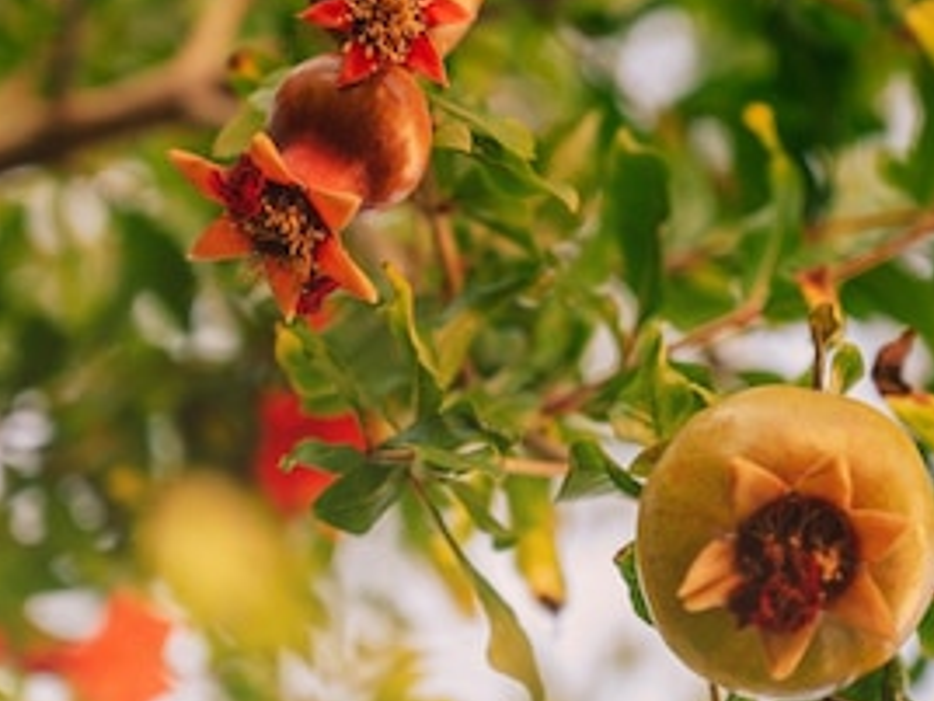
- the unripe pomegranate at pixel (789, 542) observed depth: 468 mm
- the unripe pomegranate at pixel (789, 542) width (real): 57 mm
